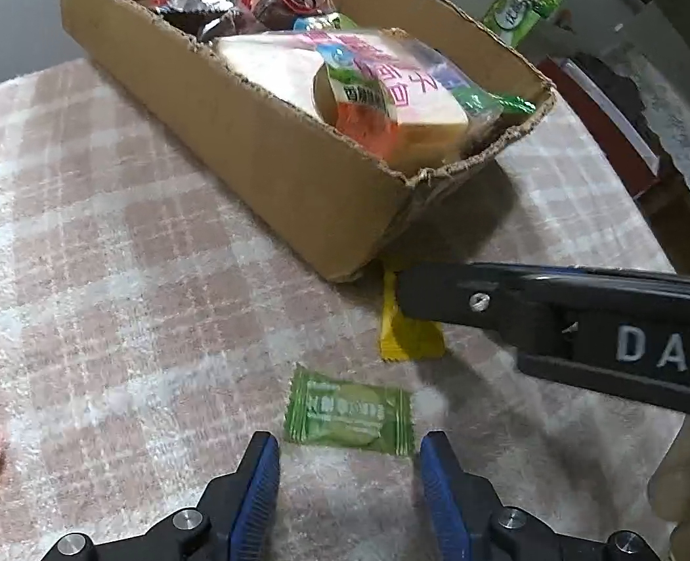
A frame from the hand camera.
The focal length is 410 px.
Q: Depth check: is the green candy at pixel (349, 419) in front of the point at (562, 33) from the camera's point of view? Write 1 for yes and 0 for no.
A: 1
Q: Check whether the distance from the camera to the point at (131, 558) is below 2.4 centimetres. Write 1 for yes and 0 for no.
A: 0
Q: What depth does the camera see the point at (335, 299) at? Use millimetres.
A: 153 millimetres.
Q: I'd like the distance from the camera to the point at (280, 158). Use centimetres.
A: 11.7 centimetres.
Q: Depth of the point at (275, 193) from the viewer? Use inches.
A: 5.3 inches.
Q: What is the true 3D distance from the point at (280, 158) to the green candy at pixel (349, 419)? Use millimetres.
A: 88 millimetres.
